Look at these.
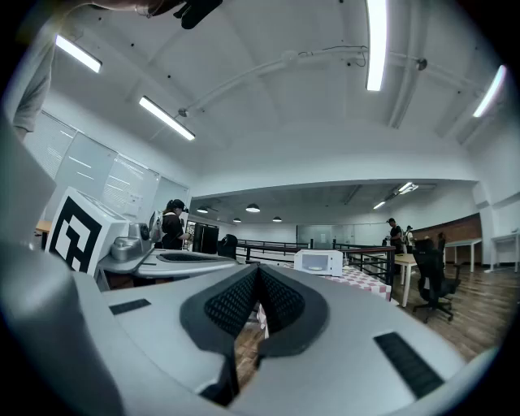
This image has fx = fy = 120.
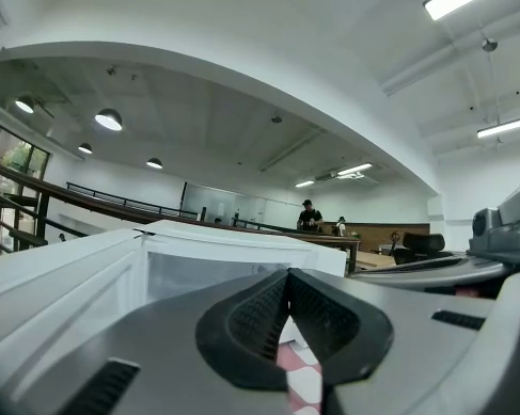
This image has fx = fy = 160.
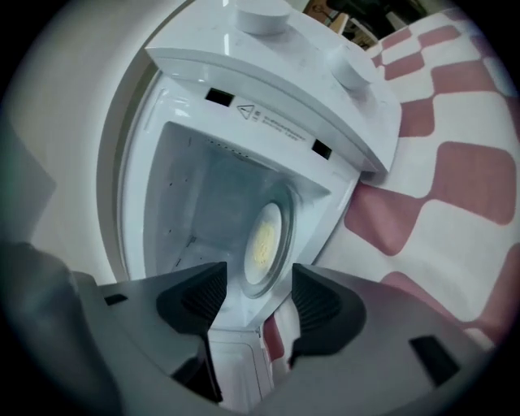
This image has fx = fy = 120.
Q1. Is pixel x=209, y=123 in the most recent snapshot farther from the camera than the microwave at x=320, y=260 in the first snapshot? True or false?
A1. False.

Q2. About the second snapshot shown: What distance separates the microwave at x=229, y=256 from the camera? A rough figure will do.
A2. 0.3 m.

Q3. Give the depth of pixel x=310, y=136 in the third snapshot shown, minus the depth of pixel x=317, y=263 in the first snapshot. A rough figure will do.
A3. -1.1 m.

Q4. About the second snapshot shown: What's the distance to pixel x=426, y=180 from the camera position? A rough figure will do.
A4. 2.1 m.

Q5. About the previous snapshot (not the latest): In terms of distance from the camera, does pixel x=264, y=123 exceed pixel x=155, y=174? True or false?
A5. False.

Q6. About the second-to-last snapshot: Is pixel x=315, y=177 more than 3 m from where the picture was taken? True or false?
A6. True.

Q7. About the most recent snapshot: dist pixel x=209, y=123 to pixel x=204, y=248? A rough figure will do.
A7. 0.4 m.

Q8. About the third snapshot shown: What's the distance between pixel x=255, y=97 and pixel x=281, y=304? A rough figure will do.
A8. 0.3 m.

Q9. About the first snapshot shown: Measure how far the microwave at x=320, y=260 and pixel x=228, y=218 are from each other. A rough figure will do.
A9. 5.4 m.

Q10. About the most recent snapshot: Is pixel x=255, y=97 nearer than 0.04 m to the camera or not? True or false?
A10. False.

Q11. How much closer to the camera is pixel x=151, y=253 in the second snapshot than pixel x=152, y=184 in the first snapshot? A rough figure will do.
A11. 2.1 m.

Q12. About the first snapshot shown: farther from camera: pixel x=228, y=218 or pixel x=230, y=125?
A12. Pixel x=228, y=218.

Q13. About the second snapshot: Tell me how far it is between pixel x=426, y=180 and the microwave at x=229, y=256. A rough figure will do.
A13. 3.8 m.

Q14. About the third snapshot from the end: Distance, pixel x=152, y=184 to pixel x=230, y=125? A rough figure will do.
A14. 2.4 m.

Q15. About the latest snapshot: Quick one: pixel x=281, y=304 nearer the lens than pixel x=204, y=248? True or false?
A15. True.

